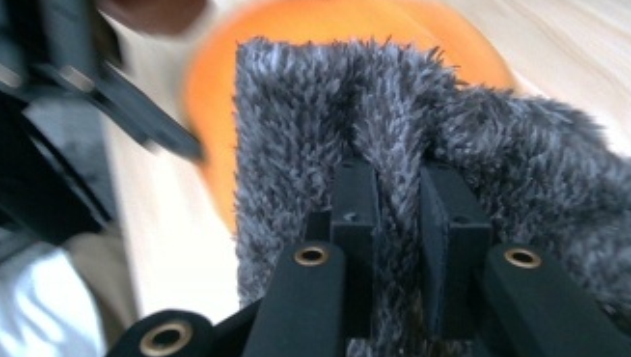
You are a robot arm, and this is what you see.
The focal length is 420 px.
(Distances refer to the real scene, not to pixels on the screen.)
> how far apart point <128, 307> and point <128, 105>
~22.5 centimetres
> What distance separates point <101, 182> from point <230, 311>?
Somewhere around 130.9 centimetres.
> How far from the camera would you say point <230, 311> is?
Around 19.6 centimetres.
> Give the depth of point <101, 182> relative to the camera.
Approximately 134.9 centimetres.
